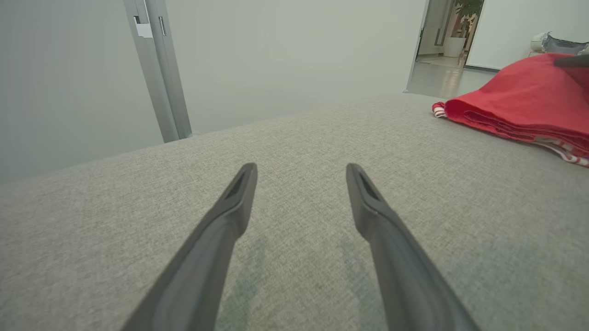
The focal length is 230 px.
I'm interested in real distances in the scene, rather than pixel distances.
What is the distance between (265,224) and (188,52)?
51.0cm

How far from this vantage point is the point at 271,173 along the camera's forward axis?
0.182 meters

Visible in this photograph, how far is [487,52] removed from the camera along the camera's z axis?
3072 millimetres

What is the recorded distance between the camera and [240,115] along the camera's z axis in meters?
0.639

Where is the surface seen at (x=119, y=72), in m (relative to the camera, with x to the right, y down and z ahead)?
(-0.344, -0.168, 0.432)

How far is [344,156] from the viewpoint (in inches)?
8.18

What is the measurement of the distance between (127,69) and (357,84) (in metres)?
0.729

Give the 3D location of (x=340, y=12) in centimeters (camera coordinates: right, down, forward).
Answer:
(14.4, -45.4, 69.2)

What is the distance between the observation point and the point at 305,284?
0.337ft

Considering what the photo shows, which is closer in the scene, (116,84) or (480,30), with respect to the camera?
(116,84)

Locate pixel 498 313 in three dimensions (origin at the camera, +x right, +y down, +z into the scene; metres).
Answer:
(0.090, 0.069, 0.093)

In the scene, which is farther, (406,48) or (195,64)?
(406,48)

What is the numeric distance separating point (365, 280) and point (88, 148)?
0.574 m

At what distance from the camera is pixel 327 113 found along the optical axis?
0.347m

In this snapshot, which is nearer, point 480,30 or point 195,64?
point 195,64

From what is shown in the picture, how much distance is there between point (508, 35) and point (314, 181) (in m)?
4.204

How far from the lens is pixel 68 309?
89 millimetres

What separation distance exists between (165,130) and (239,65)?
24.3cm

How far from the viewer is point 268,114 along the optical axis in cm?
68.8

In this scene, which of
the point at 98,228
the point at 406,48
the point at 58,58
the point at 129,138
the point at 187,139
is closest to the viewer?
the point at 98,228

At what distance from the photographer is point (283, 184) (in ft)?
0.555

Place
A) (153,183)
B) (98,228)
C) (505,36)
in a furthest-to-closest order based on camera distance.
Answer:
(505,36), (153,183), (98,228)

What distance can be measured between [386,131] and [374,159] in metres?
0.078
